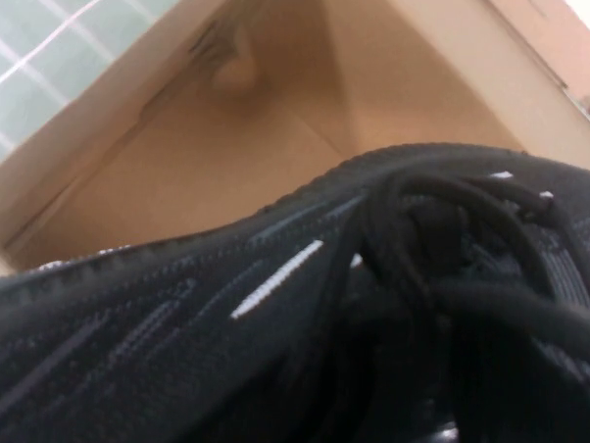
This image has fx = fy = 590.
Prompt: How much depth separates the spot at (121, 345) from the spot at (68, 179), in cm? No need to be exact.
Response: 22cm farther.

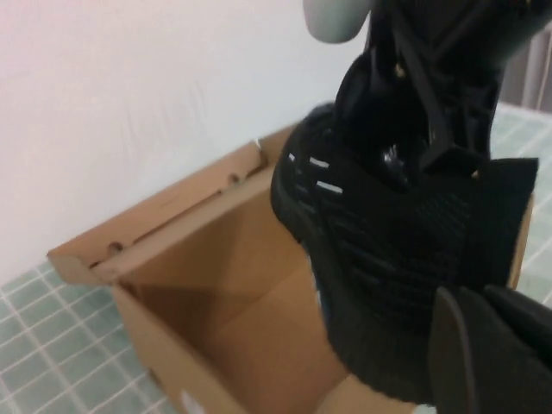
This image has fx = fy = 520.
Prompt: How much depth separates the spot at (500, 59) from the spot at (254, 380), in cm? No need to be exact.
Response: 27cm farther.

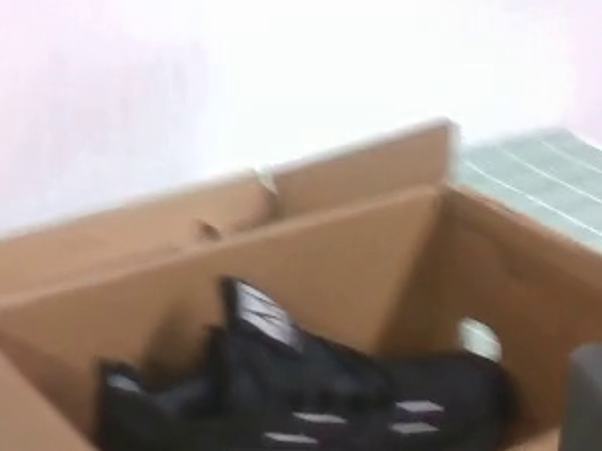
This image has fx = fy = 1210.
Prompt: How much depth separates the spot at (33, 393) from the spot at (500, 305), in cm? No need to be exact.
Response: 20cm farther.

